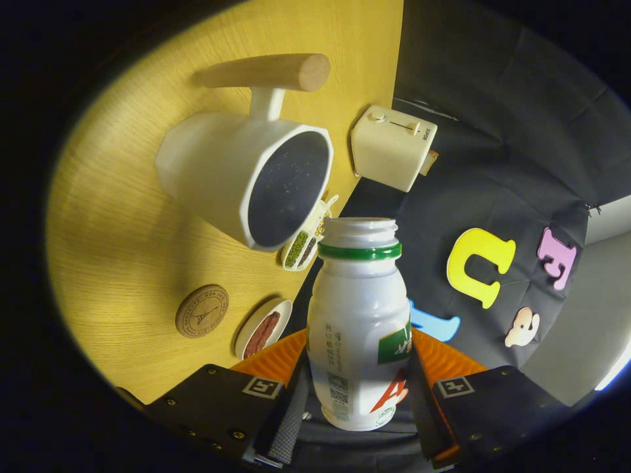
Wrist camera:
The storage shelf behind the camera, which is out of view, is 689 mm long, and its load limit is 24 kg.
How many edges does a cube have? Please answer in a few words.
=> Twelve edges
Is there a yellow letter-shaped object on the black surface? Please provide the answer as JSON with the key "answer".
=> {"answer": "yes"}
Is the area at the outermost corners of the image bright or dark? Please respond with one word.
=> Dark
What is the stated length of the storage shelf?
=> 689 mm
What's the distance from my viewpoint to the spot at (246, 177) in mm?
=> 83
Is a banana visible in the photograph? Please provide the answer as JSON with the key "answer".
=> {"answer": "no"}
